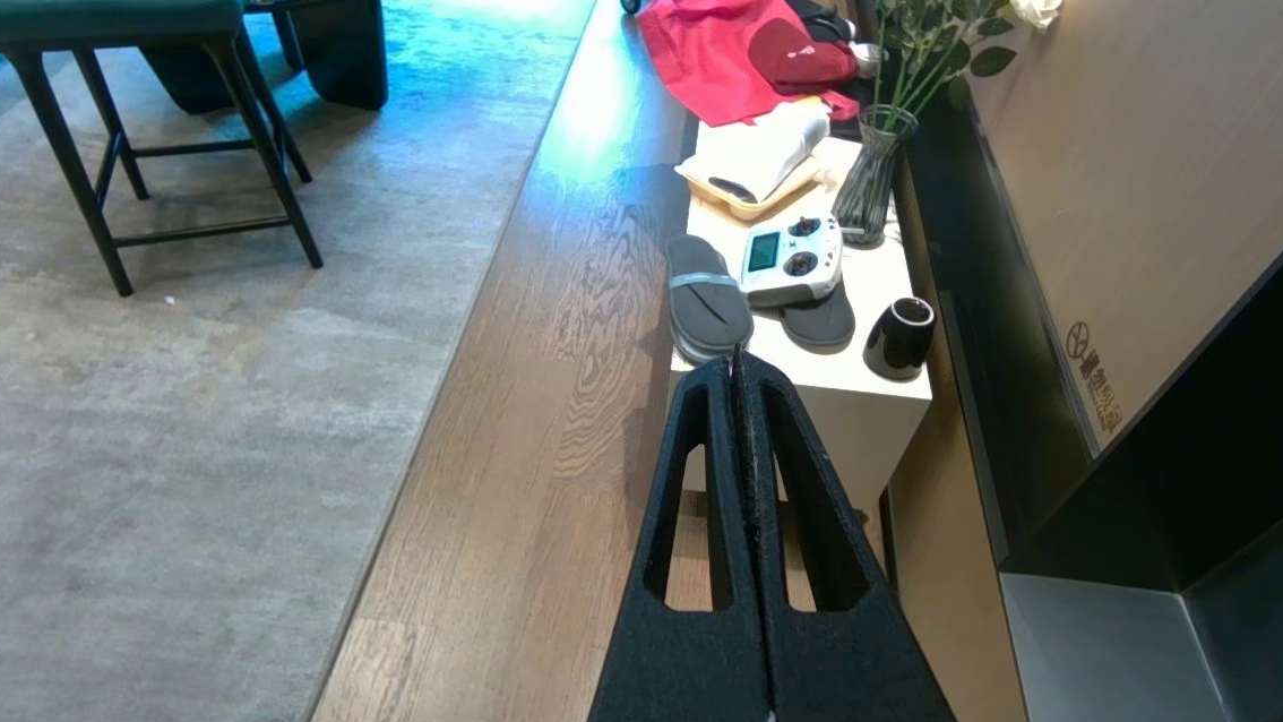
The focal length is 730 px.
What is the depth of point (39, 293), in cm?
158.0
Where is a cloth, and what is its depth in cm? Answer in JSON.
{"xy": [803, 66], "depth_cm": 156.9}
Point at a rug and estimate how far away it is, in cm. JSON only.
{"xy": [186, 420], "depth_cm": 139.9}
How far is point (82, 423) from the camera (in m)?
1.373
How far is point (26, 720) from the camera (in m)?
1.041
